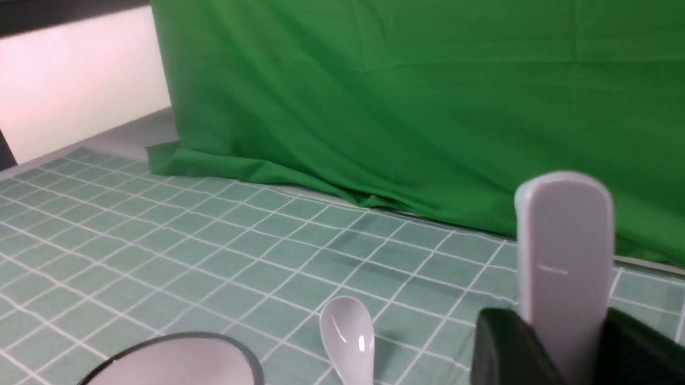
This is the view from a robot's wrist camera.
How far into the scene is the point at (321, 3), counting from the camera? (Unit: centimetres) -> about 54.0 centimetres
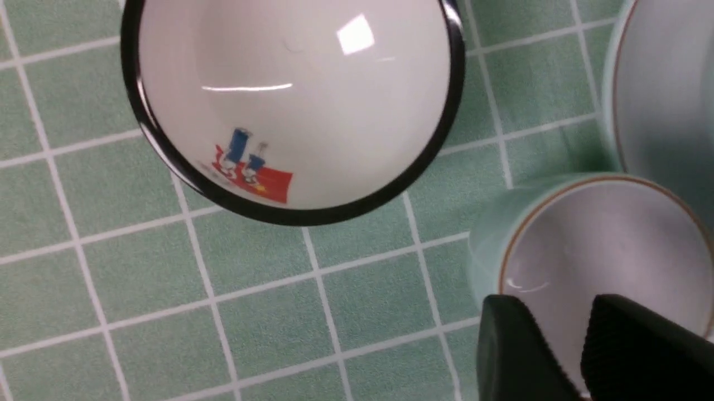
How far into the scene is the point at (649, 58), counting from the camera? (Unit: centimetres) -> about 21.8 centimetres
